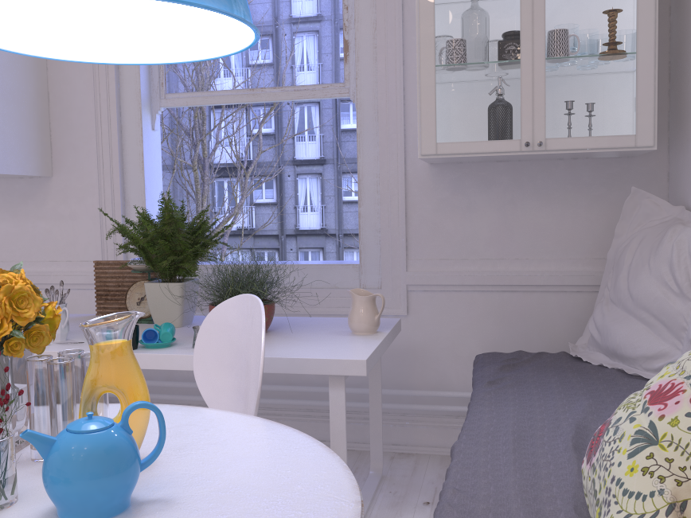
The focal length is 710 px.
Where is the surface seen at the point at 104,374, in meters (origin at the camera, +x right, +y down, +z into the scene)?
(-0.41, 0.20, 1.20)

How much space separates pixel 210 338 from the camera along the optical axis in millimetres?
1981

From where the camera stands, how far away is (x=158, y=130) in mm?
3442

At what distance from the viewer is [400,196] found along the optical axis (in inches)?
119

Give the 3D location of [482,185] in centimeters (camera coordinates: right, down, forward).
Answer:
(57, -31, 295)

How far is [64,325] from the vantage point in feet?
8.01

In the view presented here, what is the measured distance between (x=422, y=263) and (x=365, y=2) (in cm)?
115

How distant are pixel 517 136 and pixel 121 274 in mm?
1708

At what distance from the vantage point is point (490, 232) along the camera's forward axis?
2956mm

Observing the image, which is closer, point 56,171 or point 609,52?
point 609,52

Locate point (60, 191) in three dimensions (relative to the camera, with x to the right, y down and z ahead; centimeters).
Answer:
(-136, -32, 337)

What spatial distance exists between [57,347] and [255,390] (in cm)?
92

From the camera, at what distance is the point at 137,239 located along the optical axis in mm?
2623

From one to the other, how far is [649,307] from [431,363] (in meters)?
0.99

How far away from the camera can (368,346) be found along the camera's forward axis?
7.39 ft

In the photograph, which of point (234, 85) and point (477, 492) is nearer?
point (477, 492)

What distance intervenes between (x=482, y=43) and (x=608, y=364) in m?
1.22

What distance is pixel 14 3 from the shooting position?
1.45 metres

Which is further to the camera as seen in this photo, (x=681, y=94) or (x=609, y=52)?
(x=681, y=94)

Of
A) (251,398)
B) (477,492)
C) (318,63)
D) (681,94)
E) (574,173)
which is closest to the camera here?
(477,492)

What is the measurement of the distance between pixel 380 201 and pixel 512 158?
59 centimetres

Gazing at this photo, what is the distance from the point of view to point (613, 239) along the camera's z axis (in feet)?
8.82

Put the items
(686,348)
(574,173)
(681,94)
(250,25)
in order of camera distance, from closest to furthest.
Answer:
1. (250,25)
2. (686,348)
3. (681,94)
4. (574,173)
